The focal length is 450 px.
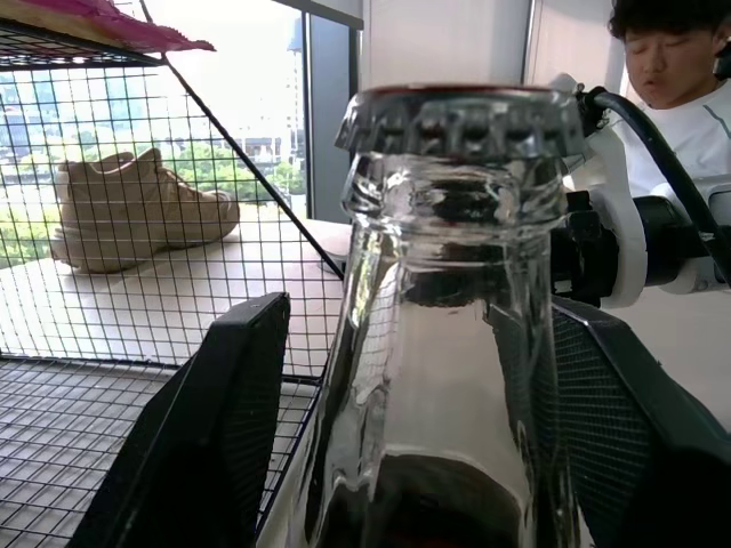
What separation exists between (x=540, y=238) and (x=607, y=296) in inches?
6.04

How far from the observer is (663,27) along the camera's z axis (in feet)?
2.657

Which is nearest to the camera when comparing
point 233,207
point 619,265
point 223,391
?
point 223,391

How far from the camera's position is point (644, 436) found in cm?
6.1

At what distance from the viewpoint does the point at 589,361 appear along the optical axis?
72mm

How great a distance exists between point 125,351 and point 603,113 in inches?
13.87

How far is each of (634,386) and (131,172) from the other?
0.558 meters

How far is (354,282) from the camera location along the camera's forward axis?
76 mm

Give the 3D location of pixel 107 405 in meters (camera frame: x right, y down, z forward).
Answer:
(-0.164, 0.082, 0.285)

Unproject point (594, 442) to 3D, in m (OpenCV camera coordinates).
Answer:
(0.035, 0.025, 0.069)

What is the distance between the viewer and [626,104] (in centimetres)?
17.5

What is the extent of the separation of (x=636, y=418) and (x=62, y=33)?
0.738 feet

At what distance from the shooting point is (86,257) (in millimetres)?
496

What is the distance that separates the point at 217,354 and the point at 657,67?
1.042 meters

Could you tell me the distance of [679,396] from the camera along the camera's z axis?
6.2 cm

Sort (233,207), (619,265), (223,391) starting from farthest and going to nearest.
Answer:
(233,207), (619,265), (223,391)

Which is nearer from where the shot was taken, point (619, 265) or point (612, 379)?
point (612, 379)

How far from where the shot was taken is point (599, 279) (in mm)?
191

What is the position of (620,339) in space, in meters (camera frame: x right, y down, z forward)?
(0.040, 0.010, 0.071)

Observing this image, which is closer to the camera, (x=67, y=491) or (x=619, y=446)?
(x=619, y=446)

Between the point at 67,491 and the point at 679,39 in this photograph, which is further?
the point at 679,39

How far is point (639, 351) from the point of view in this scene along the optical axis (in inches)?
2.73

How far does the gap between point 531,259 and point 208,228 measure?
2.032 feet
